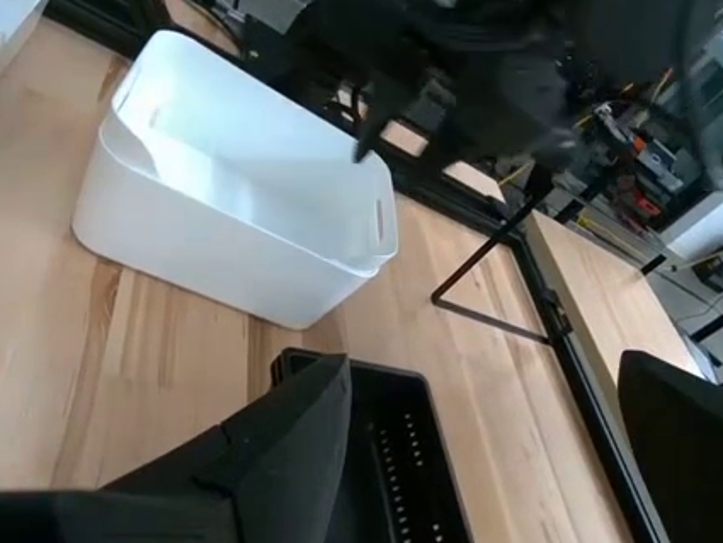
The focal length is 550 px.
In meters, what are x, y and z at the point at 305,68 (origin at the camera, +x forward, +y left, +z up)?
(0.571, 0.054, 0.204)

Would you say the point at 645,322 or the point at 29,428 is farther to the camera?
the point at 645,322

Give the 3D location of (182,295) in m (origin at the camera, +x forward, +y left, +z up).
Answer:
(0.404, 0.122, -0.017)

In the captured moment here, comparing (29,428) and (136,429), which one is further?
(136,429)

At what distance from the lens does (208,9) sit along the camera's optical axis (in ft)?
2.299

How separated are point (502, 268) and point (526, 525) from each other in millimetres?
372

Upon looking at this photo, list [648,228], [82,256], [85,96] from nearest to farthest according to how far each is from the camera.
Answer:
[82,256] → [85,96] → [648,228]

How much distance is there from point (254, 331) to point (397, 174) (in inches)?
14.05

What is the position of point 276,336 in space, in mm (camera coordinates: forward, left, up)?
(429, 63, -49)

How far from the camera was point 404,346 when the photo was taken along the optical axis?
20.08 inches

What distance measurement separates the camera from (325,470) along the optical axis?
87mm

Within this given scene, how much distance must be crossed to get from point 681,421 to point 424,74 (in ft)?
0.826

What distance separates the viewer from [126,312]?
369mm

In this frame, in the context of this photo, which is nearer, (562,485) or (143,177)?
(143,177)

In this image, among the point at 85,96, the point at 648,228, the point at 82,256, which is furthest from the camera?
the point at 648,228

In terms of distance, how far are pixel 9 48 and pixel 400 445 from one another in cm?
37.2

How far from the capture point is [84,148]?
1.447 ft

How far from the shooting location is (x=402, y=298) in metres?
0.557

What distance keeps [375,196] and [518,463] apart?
0.279m

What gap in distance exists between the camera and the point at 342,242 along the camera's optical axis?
1.693 feet

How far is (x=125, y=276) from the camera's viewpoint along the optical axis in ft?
1.268

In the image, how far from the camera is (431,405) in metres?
0.369

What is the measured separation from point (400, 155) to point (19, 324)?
51.2 cm
